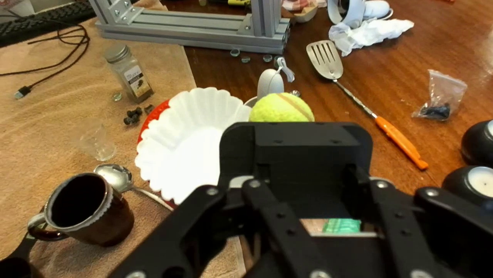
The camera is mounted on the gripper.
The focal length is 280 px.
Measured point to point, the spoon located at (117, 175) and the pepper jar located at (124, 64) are 19.1cm apart.
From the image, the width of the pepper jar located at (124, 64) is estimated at 4.6cm.
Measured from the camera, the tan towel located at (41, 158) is 48.9cm away.
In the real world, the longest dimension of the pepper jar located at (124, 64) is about 11.0cm.
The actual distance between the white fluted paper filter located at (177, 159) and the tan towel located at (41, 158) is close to 29.7cm.
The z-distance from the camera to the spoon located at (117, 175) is 42.9cm.
